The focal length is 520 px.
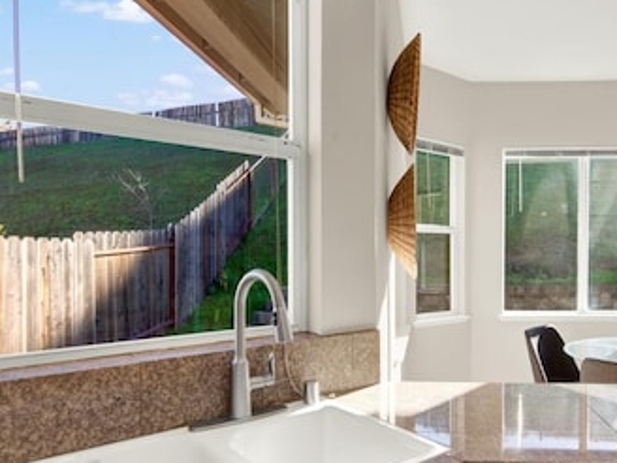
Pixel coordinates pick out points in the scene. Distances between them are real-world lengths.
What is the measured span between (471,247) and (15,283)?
12.0ft

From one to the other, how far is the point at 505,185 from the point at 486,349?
142 centimetres

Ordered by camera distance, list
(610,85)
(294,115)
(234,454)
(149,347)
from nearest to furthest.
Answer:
(234,454)
(149,347)
(294,115)
(610,85)

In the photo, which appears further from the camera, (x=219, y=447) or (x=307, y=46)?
(x=307, y=46)

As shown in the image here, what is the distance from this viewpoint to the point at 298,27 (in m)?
1.69

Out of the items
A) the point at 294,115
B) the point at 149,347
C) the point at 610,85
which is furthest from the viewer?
the point at 610,85

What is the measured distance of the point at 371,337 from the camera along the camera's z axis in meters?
1.61

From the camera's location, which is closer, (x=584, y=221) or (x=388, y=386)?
(x=388, y=386)

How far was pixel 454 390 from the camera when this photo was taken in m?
1.53

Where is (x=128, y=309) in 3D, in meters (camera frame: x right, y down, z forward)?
(-0.43, 0.20, 1.40)

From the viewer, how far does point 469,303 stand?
4.30m

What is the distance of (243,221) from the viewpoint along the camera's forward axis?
1.60m

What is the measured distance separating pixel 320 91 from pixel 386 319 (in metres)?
0.87

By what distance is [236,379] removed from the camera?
1291mm

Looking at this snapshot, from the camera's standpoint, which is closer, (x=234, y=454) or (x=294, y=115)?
(x=234, y=454)

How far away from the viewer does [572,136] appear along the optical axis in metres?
4.18

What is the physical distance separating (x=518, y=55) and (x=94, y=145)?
3347 mm

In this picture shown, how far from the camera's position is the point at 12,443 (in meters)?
1.09

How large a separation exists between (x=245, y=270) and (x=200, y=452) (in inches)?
21.8

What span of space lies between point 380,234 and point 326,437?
2.47 ft

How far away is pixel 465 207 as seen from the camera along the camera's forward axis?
4.31m

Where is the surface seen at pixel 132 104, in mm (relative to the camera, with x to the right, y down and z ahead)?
(-421, -313, 1434)

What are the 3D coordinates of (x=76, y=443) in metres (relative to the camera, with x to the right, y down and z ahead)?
(-0.46, 0.43, 1.14)
